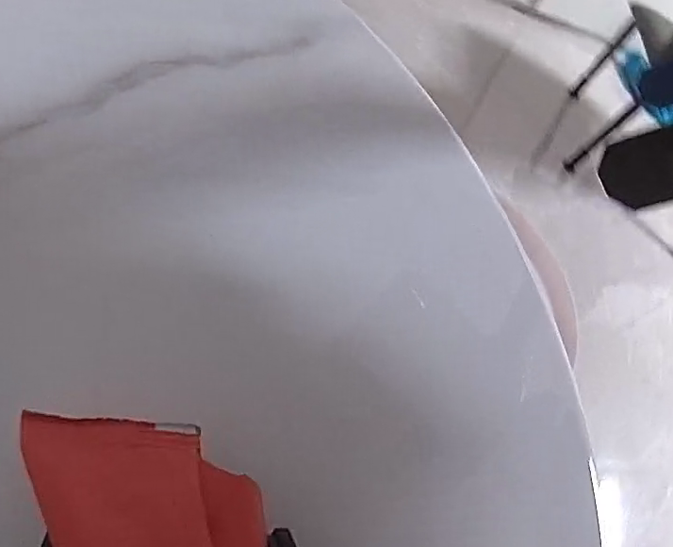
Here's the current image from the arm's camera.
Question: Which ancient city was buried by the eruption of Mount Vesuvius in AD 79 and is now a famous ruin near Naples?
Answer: Pompeii was buried by the eruption of Mount Vesuvius in AD 79.

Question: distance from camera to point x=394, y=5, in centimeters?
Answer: Maybe 169.3 cm.

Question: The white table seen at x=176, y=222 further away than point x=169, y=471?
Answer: Yes

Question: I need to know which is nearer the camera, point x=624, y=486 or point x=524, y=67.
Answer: Pretty sure it's point x=624, y=486.

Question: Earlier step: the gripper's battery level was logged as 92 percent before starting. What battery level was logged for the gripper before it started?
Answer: The gripper's battery level was logged as 92 percent.

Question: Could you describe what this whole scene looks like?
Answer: A glossy white table with a curved edge and grey marble-like veining fills most of the view. A piece of red fabric is at the bottom left, near dark gripper parts. Beyond the table is a pale tiled floor, with dark legs and something blue in the upper right corner.

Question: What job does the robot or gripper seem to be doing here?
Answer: Handling a piece of red cloth

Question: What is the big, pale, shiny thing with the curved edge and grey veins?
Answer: A white marble-look table

